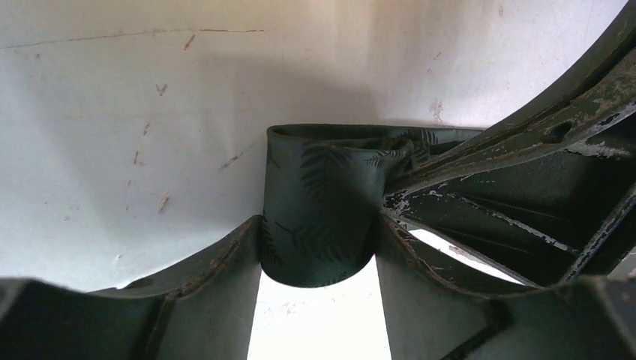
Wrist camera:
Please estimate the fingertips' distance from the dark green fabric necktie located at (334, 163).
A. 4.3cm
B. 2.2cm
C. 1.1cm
A
